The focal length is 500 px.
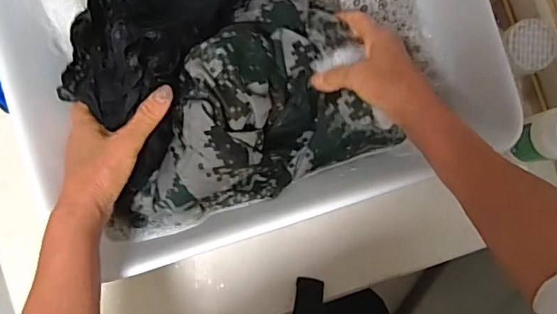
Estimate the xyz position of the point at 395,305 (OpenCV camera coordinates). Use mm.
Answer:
(299, 378, 1265)

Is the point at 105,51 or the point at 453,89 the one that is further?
the point at 453,89

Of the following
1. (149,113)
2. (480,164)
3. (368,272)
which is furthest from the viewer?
(368,272)

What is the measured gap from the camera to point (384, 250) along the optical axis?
23.89 inches

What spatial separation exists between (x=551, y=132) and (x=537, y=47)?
3.90 inches

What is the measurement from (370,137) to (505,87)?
14.3 centimetres

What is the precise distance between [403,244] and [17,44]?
0.469m

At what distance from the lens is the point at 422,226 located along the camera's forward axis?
0.598 metres

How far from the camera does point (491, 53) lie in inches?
19.69

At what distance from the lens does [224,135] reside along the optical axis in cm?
46.3

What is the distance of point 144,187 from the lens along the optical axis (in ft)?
1.657

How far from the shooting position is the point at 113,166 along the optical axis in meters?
0.433

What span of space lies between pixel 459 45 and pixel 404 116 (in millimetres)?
143

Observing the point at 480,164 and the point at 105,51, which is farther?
the point at 105,51

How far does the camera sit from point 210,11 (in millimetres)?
514

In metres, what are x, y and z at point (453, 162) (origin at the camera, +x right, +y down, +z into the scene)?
(0.150, 0.005, 0.423)

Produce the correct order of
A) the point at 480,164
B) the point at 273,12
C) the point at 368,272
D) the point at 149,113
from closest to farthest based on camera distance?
the point at 480,164
the point at 149,113
the point at 273,12
the point at 368,272

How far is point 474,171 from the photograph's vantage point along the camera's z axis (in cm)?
40.8

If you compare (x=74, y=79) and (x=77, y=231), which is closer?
(x=77, y=231)

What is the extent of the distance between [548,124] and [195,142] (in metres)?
0.366

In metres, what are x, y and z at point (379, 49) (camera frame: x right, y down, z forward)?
(0.094, -0.100, 0.460)

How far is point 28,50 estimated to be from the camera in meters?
0.507

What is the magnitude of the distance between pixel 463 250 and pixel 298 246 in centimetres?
19.7
